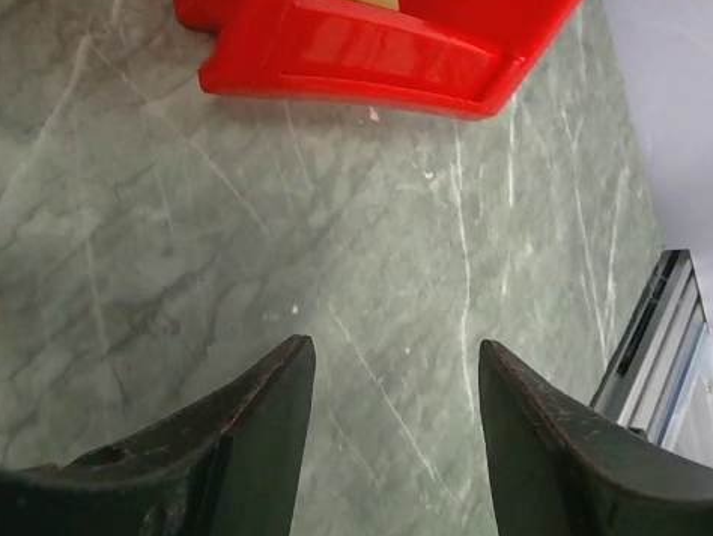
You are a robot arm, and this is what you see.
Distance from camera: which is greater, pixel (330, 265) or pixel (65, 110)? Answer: pixel (330, 265)
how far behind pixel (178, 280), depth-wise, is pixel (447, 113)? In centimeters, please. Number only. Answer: 4.0
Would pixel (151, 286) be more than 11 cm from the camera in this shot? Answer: Yep
